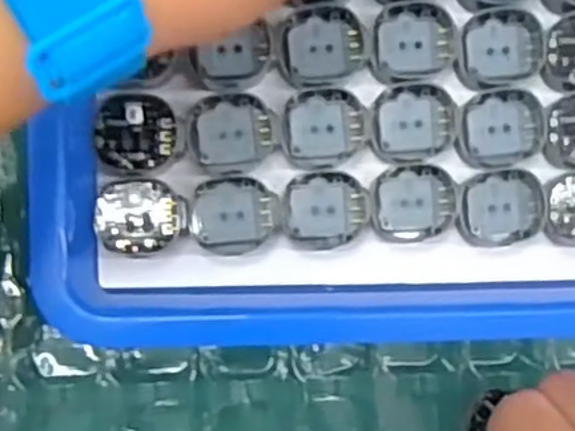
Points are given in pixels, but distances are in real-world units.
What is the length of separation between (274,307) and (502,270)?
3.07 inches

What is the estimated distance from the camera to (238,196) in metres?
0.256

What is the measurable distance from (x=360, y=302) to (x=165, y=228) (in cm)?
6.9

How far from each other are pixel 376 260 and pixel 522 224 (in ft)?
0.163

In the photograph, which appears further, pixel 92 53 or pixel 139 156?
pixel 139 156

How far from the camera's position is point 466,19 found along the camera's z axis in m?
0.265

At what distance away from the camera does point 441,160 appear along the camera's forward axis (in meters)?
0.264

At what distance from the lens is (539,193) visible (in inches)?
10.37

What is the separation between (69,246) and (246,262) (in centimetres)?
5.6

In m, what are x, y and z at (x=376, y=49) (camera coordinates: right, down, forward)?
(0.029, -0.053, 0.262)

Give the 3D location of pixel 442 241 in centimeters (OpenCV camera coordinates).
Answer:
(5.1, 0.9, 26.4)

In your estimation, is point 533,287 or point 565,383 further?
point 533,287

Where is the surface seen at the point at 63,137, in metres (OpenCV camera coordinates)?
(-0.066, -0.023, 0.240)

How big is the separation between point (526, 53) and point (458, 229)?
0.062m

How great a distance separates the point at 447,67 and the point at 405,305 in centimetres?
8.0

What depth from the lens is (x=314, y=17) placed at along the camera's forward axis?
0.858 feet

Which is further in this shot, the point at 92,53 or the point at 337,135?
the point at 337,135

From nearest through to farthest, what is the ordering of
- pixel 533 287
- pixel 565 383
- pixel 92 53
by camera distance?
pixel 92 53 → pixel 565 383 → pixel 533 287

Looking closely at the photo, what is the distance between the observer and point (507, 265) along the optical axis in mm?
269

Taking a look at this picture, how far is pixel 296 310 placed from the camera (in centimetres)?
26.3

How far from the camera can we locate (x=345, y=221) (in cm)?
25.9

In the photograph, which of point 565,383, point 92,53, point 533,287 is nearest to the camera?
point 92,53

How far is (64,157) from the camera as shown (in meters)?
0.240
